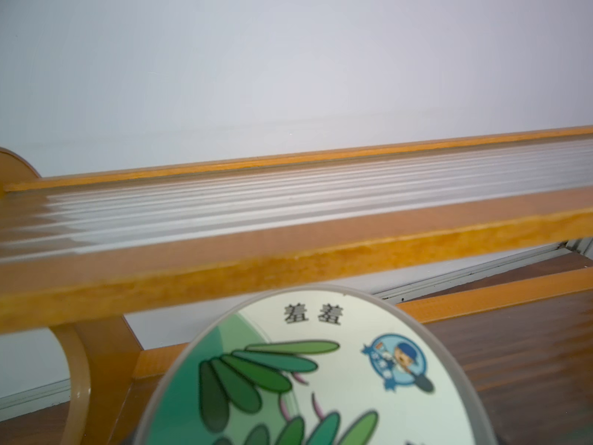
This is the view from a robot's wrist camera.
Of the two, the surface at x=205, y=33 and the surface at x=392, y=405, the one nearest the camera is the surface at x=392, y=405.
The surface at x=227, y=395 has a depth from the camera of 71 millimeters.
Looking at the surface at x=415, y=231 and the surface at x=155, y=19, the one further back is the surface at x=155, y=19.
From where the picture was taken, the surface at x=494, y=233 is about 61 millimeters away.
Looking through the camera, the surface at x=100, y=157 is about 264 millimeters away.
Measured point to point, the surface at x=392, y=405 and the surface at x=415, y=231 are 49 millimeters apart.
